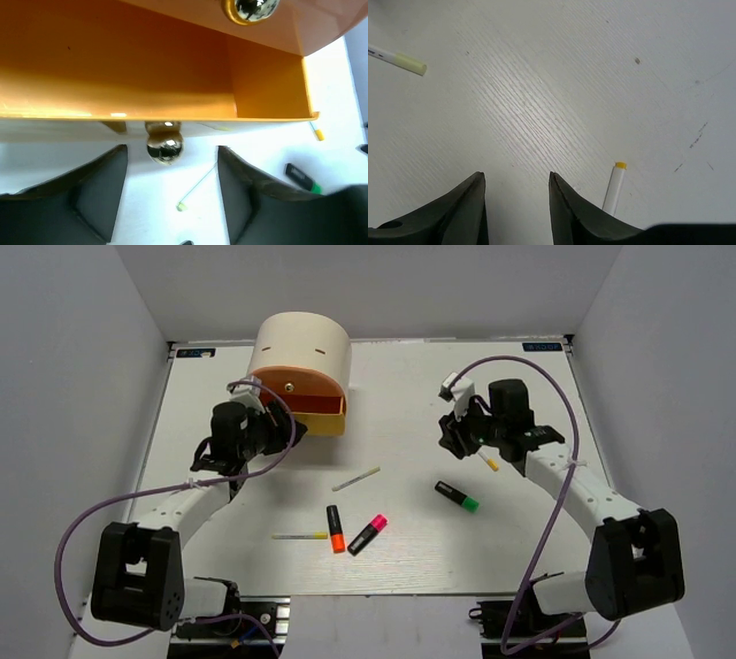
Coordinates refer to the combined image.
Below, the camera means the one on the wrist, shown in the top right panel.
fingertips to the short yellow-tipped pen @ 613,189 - 16.6 centimeters
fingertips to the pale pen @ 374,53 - 22.6 centimeters
